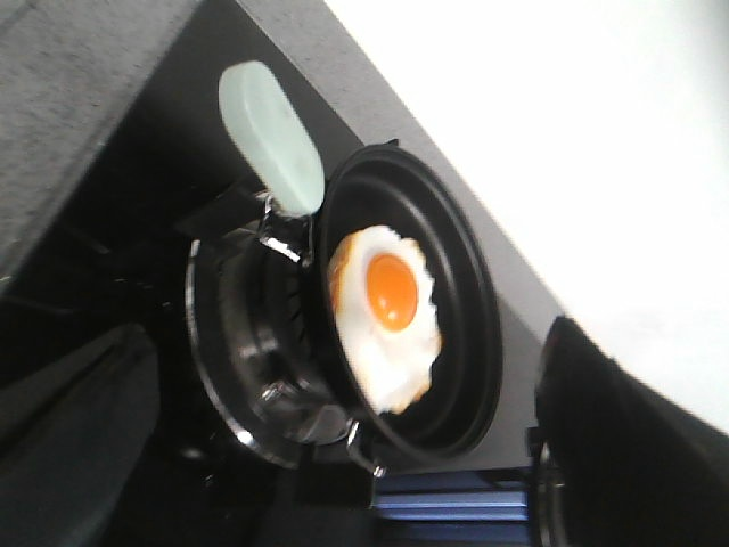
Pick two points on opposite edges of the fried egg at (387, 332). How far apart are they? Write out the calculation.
Real size ≈ 9.8 cm
Opposite edges: (373, 226), (398, 413)
Size in pixels = √((398 − 373)² + (413 − 226)²) = 189 px
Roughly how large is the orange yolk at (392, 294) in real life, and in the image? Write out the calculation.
Real size ≈ 4.1 cm
Opposite edges: (392, 254), (392, 331)
Size in pixels = 331 − 254 = 77 px
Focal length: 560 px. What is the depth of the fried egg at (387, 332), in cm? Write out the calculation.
Distance from the camera = focal length × real size ÷ size in pixels = 560 × 9.8 ÷ 189 = 29.0 cm
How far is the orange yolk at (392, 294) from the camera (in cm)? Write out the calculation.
Distance from the camera = focal length × real size ÷ size in pixels = 560 × 4.1 ÷ 77 = 29.8 cm
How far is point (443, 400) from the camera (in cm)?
31.5
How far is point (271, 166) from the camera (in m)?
0.195
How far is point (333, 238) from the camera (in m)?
0.285
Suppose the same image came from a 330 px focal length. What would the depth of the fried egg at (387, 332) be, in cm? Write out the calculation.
Distance from the camera = focal length × real size ÷ size in pixels = 330 × 9.8 ÷ 189 = 17.1 cm
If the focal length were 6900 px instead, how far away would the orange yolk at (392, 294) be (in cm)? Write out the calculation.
Distance from the camera = focal length × real size ÷ size in pixels = 6900 × 4.1 ÷ 77 = 367.4 cm
